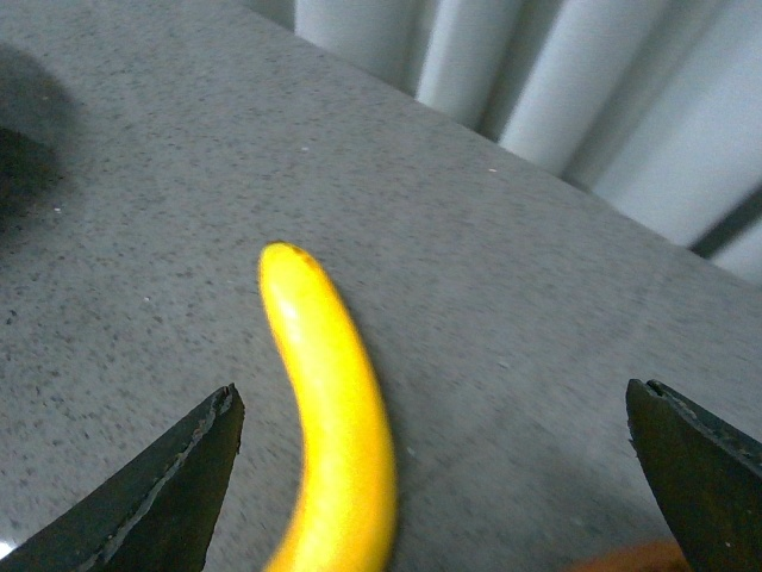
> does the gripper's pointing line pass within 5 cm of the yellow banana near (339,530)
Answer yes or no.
no
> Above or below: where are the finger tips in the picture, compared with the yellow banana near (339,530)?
above
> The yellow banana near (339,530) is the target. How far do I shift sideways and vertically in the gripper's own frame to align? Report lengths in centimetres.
2.3 left; 8.9 down
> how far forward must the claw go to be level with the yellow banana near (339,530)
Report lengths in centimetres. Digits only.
2.8
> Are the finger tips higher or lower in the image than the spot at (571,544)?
higher
